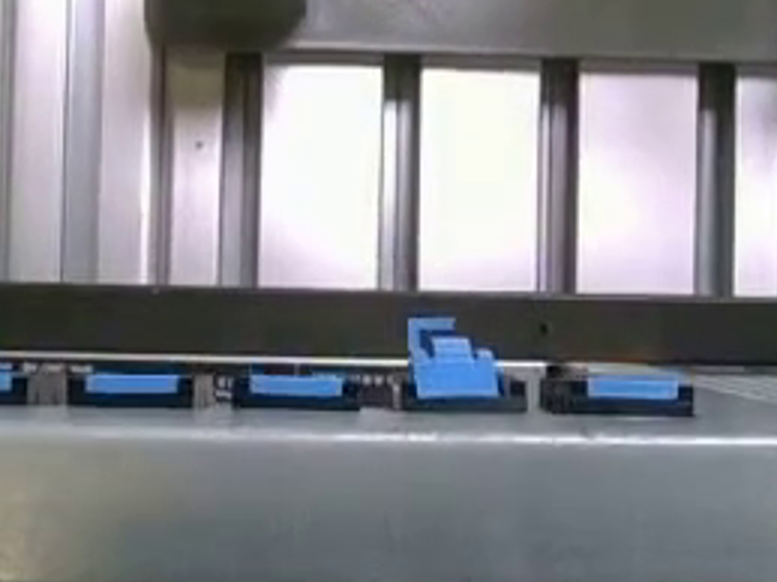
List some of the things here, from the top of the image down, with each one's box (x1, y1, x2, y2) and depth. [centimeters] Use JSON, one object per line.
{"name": "blue plastic clip", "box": [408, 318, 504, 402], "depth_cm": 15.4}
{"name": "blue plastic clip", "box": [249, 372, 345, 402], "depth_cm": 14.4}
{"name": "blue plastic clip", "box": [585, 375, 684, 405], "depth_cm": 14.4}

